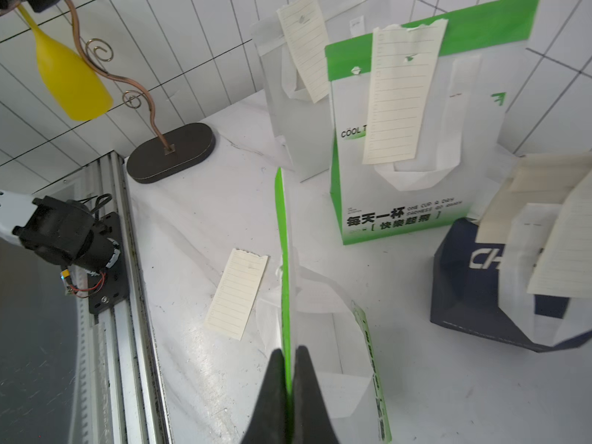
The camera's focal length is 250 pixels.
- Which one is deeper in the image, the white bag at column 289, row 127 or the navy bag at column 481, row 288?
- the white bag
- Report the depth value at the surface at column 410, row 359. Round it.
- 34 centimeters
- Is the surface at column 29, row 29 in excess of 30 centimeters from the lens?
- yes
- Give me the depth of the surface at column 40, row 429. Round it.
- 36 centimeters
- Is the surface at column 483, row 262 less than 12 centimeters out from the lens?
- no
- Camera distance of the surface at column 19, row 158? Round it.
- 55 centimeters
